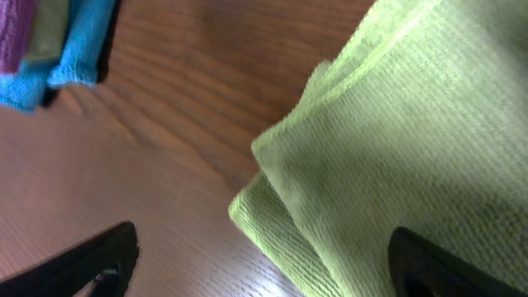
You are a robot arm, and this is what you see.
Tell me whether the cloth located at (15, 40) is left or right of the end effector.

Left

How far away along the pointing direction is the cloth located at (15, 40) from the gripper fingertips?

Approx. 0.127 m

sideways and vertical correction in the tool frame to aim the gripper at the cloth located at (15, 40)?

0.173 m to the left; 0.062 m up

